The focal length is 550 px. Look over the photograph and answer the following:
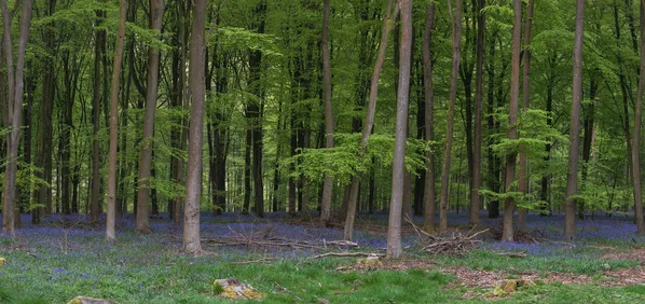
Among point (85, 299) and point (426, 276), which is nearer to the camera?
point (85, 299)

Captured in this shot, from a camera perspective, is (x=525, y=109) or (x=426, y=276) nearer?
(x=426, y=276)

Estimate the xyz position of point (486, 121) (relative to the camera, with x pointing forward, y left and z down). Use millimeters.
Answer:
(35971, -10734, -2006)

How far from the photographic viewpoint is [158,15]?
68.5ft

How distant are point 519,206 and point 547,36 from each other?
253 inches

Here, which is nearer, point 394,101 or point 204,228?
point 204,228

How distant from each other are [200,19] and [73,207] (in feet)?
89.0

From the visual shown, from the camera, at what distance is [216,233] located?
20.7 metres

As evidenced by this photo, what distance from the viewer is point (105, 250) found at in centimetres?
1503

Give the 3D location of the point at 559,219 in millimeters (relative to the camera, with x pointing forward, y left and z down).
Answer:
(33808, -14523, 4135)

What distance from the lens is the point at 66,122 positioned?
3381 cm

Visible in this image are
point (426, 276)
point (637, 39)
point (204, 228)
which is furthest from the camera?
point (637, 39)

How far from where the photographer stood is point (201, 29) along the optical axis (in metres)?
16.2

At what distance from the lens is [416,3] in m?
24.1

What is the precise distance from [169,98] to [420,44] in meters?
16.9

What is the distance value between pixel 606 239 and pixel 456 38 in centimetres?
938

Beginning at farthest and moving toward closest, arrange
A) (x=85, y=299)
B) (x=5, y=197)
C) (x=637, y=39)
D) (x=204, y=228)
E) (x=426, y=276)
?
1. (x=637, y=39)
2. (x=204, y=228)
3. (x=5, y=197)
4. (x=426, y=276)
5. (x=85, y=299)

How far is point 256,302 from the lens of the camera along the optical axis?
31.4ft

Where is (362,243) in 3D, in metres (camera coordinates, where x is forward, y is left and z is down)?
(19.17, -1.41, 3.17)

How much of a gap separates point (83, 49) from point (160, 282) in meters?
24.5

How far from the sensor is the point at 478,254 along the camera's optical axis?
16.1 m

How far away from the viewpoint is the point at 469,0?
94.1ft

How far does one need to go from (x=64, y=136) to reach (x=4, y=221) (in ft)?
56.7
